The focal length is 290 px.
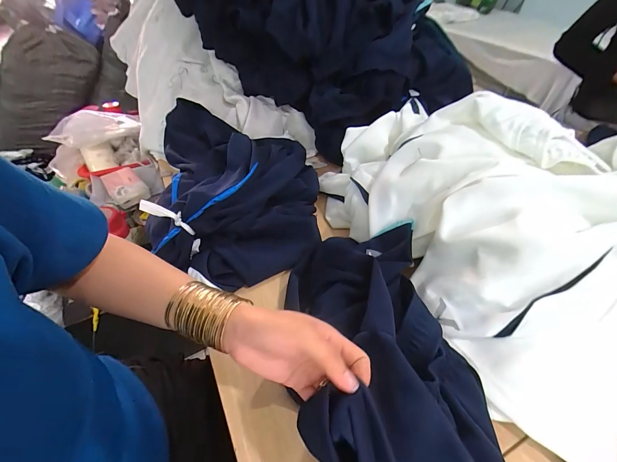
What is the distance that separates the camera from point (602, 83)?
89.8 cm

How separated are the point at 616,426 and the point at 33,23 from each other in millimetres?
2761

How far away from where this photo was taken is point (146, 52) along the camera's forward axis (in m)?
0.88

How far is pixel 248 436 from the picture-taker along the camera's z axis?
1.064 ft

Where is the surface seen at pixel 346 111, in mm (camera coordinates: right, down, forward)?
(83, -264, 652)

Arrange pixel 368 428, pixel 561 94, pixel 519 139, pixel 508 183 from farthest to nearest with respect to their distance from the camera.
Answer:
pixel 561 94 > pixel 519 139 > pixel 508 183 > pixel 368 428

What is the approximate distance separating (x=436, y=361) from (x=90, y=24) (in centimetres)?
284.5

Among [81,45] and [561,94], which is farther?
[81,45]

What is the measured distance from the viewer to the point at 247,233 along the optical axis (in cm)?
48.2

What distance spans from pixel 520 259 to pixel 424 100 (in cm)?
55.8

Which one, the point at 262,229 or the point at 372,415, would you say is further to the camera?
the point at 262,229

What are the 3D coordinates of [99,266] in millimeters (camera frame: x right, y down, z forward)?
(-211, 35, 297)

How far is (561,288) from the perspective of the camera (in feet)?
1.05

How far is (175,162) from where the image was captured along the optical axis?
2.032 ft

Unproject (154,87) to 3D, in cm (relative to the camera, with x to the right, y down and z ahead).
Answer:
(-43.4, -40.5, 83.1)

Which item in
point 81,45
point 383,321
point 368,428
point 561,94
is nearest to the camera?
point 368,428

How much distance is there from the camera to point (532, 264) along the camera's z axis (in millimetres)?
334

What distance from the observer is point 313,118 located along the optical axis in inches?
26.76

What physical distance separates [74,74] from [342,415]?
2.34m

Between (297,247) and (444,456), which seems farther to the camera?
(297,247)

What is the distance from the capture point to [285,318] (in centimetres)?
25.5

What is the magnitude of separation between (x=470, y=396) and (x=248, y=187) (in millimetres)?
413

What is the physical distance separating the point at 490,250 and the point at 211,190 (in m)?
0.40
